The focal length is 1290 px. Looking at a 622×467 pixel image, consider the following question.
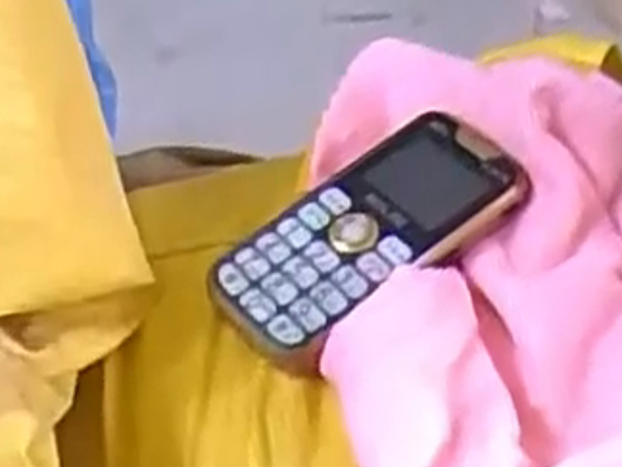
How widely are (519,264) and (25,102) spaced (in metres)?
0.198

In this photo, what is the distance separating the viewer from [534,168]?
0.507 metres

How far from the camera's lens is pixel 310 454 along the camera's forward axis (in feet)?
1.528

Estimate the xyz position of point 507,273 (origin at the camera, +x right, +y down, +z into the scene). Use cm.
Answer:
(7.8, 1.6, 50.5)

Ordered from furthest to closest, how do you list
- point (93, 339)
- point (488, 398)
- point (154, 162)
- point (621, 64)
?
point (154, 162) → point (621, 64) → point (93, 339) → point (488, 398)

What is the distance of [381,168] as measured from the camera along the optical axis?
51.8 cm

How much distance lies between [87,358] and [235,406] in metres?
0.061

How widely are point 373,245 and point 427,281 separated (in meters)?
0.036

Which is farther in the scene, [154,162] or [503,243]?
[154,162]

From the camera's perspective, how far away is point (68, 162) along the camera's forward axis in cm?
46.6

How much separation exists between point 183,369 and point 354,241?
0.276ft

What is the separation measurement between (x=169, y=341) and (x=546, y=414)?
15.0cm

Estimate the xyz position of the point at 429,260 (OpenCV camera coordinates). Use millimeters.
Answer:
(45, 10, 492)

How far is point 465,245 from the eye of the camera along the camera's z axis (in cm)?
50.4

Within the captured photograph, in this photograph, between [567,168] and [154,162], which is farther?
[154,162]

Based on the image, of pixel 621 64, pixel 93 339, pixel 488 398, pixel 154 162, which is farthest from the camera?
pixel 154 162

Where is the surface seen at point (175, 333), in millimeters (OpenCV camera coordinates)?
(-53, 40, 511)

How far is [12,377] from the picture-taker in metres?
0.445

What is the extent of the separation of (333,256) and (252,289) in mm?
34

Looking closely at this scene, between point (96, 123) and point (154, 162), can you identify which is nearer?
point (96, 123)

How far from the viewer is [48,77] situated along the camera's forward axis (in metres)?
0.466

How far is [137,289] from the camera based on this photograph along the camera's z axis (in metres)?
0.502

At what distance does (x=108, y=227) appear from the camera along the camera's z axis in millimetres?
485
